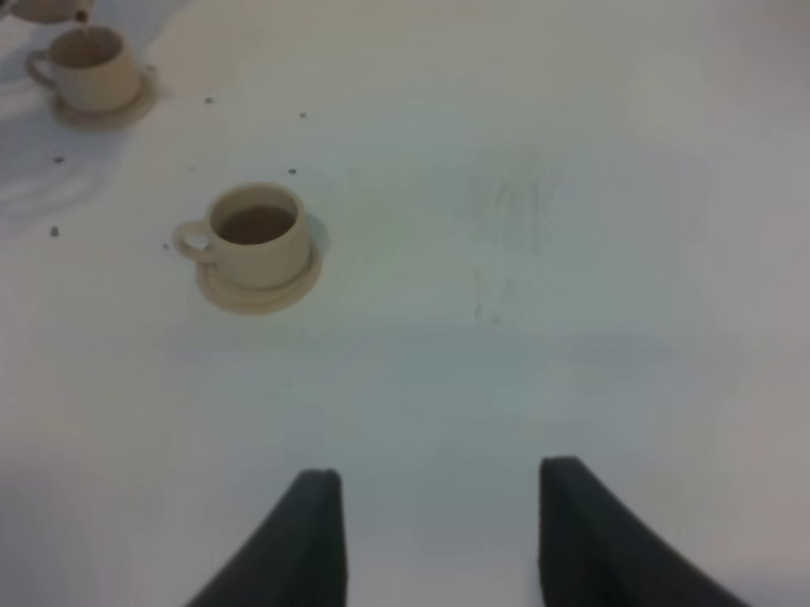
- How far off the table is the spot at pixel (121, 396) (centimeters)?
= 0.0
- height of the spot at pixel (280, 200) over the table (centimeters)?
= 4.9
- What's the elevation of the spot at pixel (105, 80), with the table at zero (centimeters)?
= 3.4
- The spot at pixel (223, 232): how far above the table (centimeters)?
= 4.1
